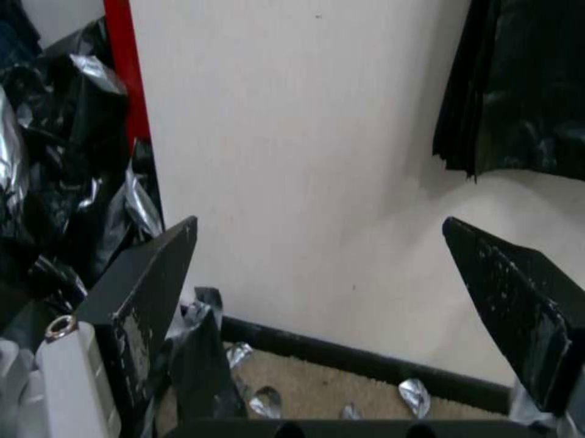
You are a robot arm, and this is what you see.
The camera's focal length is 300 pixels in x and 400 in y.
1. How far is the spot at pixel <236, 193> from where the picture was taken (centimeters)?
It's about 51.4 centimeters away.
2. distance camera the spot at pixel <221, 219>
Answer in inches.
About 21.4 inches.
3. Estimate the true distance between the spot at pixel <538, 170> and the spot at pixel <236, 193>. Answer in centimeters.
I get 42.9 centimeters.
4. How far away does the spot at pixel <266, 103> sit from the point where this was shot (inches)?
It's roughly 17.3 inches from the lens.
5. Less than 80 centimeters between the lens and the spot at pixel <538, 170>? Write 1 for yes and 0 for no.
1
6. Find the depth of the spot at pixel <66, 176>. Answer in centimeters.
I'd estimate 57.5 centimeters.
